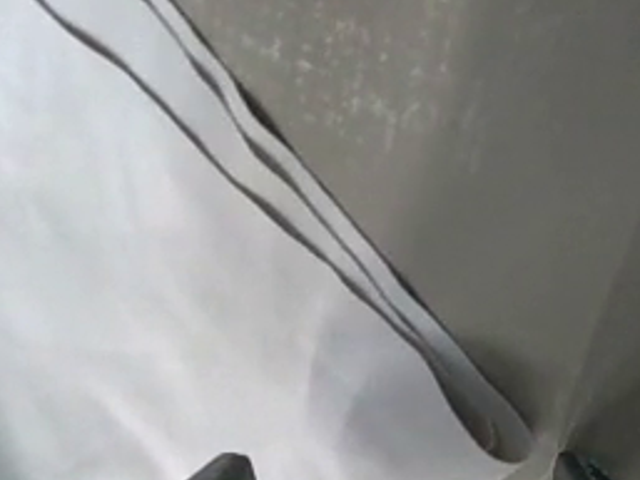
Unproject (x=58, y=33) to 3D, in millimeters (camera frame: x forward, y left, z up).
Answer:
(161, 40, 32)

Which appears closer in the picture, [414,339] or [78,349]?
[414,339]

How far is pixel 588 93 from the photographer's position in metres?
0.12

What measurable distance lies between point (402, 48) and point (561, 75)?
22 millimetres

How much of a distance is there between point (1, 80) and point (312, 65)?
0.06m

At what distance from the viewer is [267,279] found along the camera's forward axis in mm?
160

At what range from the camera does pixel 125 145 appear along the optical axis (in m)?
0.16

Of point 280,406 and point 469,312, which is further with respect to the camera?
point 280,406

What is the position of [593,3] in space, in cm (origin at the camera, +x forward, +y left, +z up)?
(11.5, -3.2, 2.8)

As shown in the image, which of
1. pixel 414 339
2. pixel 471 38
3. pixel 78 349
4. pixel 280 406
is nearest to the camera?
pixel 471 38

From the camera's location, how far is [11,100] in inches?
6.79

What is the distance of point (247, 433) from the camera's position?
17.8 centimetres

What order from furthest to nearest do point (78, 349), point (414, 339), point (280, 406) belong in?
1. point (78, 349)
2. point (280, 406)
3. point (414, 339)

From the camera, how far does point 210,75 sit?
0.489ft

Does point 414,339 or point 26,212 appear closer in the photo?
point 414,339

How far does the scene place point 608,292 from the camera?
129 millimetres

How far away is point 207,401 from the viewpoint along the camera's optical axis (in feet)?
0.59

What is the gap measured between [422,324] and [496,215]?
0.02 meters

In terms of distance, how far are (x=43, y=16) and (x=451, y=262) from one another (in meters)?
0.07

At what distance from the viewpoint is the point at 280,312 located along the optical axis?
6.36 inches

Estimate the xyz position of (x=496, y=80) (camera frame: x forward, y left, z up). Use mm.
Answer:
(126, -23, 20)
